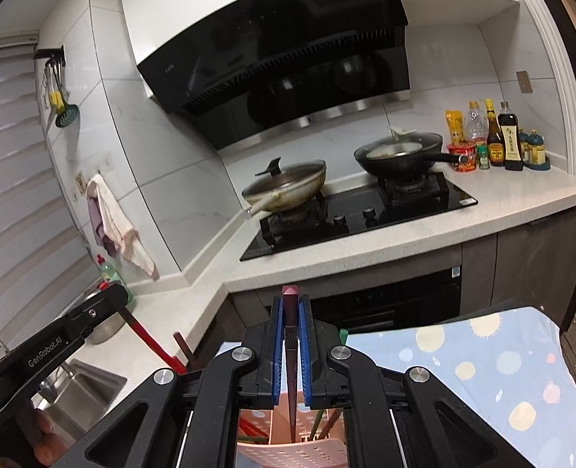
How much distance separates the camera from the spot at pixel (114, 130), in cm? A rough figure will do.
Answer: 59 cm.
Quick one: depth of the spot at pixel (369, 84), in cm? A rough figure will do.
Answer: 82 cm.
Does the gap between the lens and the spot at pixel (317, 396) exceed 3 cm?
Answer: Yes.
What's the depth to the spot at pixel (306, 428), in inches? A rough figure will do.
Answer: 10 in.
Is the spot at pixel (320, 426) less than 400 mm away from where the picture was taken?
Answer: Yes.
